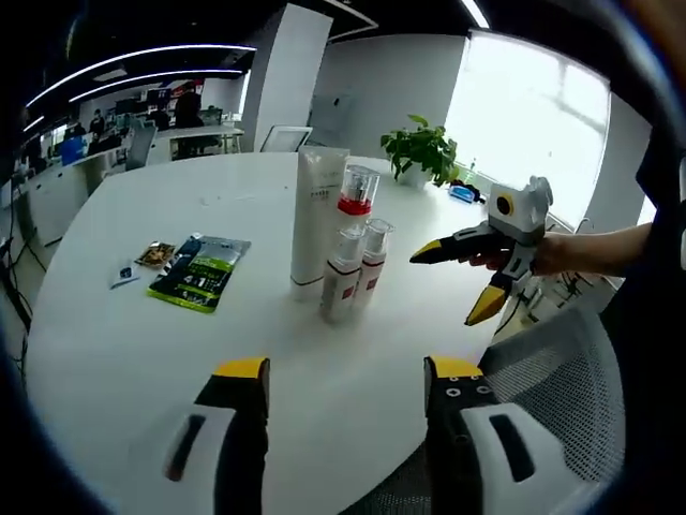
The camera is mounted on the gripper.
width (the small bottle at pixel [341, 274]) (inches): 1.4
